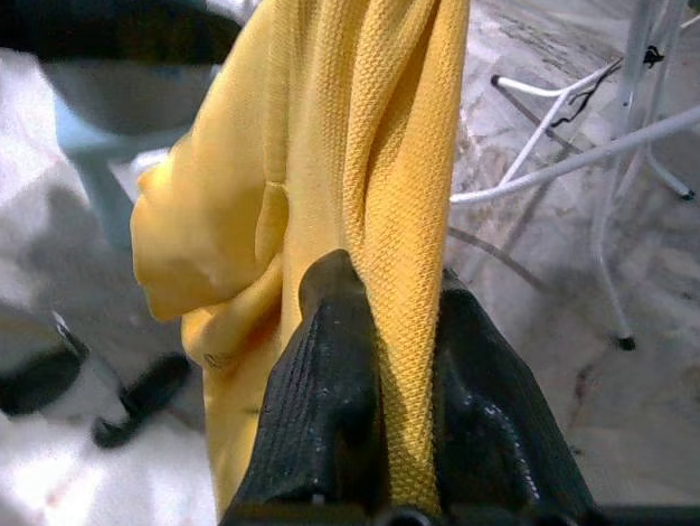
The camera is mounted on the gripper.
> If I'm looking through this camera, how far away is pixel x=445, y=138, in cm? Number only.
6.6
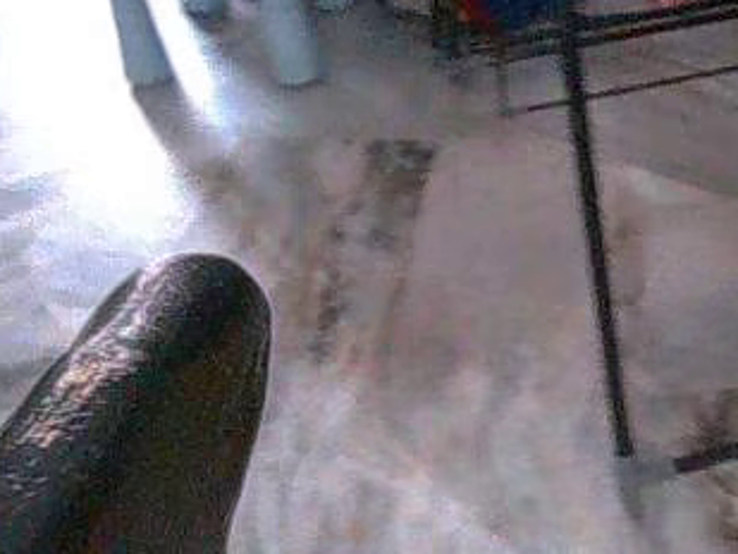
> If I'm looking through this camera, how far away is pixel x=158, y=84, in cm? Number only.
156.9
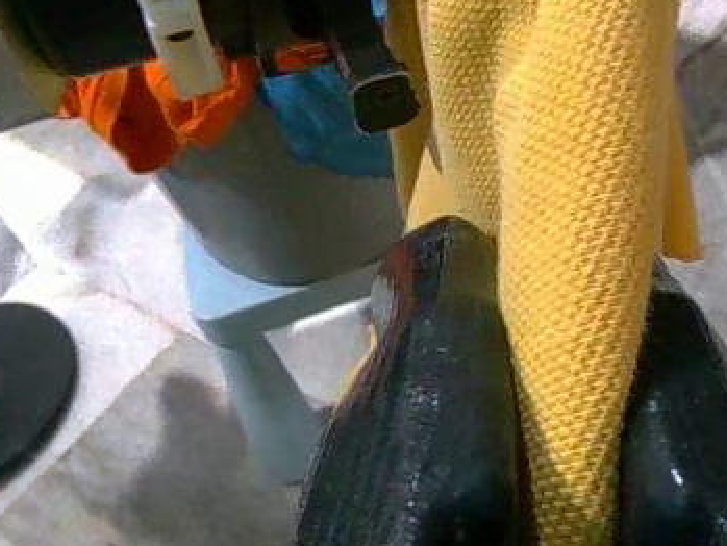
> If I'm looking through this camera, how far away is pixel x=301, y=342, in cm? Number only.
107.8
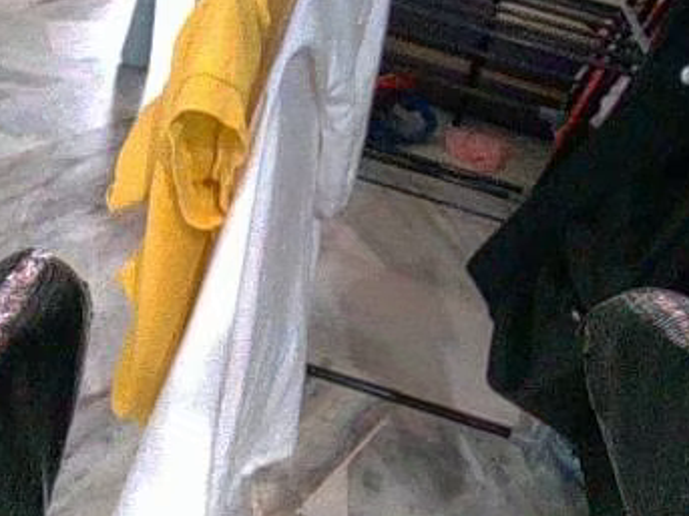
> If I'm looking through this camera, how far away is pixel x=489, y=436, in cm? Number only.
126.0
